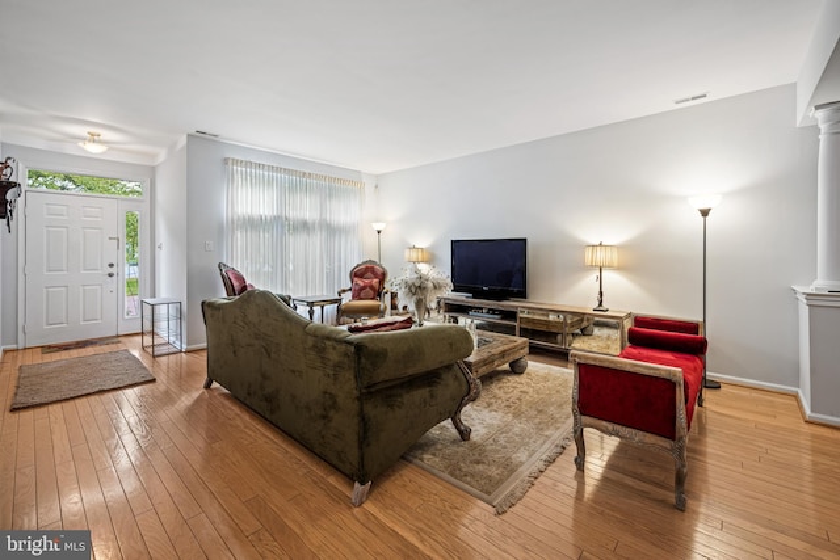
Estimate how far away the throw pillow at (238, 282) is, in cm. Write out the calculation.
Edge pixels: (231, 269), (239, 295)
Actual size ≈ 31.6 cm
Size in pixels = √((239 - 231)² + (295 - 269)²) = 27 px
Focal length ≈ 370 px
Distance = focal length · actual size / size in pixels = 370 · 31.6 / 27 = 433.0 cm
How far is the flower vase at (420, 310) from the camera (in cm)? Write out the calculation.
Edge pixels: (418, 297), (421, 326)
Actual size ≈ 25.4 cm
Size in pixels = √((421 - 418)² + (326 - 297)²) = 29 px
Distance = focal length · actual size / size in pixels = 370 · 25.4 / 29 = 324.1 cm
